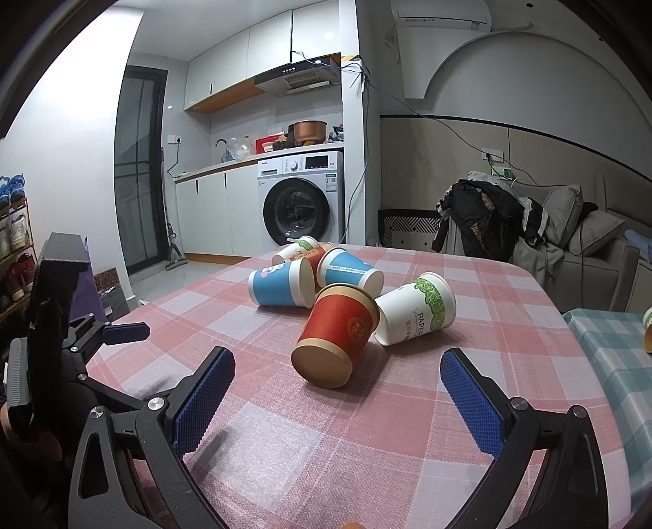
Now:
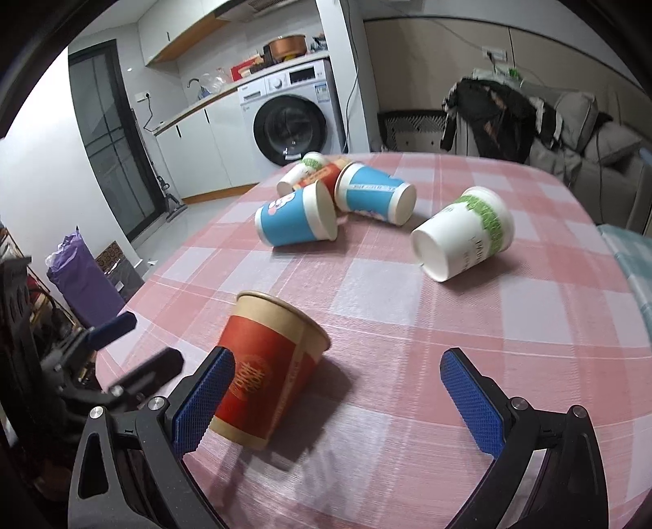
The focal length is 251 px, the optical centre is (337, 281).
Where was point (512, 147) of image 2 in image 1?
[497, 246]
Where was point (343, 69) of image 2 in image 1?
[353, 161]
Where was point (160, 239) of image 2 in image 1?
[155, 284]
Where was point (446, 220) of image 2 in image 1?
[396, 295]
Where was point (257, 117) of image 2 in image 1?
[269, 194]
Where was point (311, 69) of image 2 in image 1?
[325, 158]
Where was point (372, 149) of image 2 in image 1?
[367, 244]
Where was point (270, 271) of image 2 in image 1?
[252, 322]
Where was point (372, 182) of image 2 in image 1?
[347, 265]
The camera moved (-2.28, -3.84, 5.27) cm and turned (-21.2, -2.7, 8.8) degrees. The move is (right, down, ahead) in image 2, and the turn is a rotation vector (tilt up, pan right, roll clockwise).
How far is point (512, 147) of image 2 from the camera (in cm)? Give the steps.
Same point in image 1: (497, 246)
Lens distortion: too large to triangulate
Estimated depth ≈ 75.5 cm
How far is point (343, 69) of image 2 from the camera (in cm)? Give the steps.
Same point in image 1: (353, 161)
Lens distortion: too large to triangulate
Estimated depth ≈ 98.4 cm
